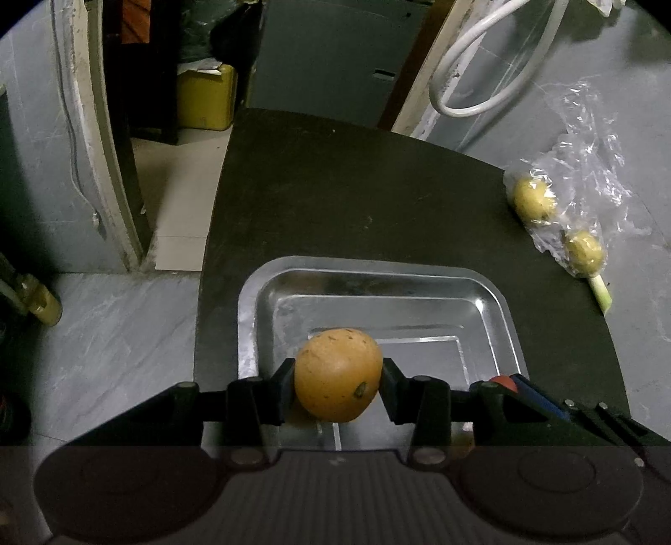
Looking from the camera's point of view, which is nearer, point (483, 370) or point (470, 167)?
point (483, 370)

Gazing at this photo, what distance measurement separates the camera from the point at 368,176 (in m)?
0.288

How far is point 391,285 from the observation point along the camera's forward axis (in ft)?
0.723

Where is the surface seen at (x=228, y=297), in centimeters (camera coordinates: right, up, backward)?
(-6.9, -0.4, -18.9)

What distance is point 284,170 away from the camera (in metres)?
0.260

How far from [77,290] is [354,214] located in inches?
43.18

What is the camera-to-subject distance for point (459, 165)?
361 mm

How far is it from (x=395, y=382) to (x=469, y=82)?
65.5 cm

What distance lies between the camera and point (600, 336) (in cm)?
29.6

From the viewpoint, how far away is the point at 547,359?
0.246 meters

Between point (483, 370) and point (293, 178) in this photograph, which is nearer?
point (483, 370)

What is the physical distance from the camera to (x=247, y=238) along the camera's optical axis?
21.4 cm

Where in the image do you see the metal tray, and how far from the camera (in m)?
(499, 306), 0.233 m

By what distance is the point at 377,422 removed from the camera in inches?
6.97

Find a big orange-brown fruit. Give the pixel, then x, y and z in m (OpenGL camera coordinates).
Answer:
(337, 385), at (0.000, -0.040, -0.128)

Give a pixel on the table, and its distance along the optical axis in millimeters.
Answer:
(336, 201), 258 millimeters

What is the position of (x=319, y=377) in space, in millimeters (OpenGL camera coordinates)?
(-8, -37, -130)

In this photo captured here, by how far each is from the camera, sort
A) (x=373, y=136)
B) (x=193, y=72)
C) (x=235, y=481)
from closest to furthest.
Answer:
(x=235, y=481), (x=373, y=136), (x=193, y=72)

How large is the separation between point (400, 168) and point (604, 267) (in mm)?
328

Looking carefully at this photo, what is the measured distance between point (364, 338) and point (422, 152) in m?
0.294
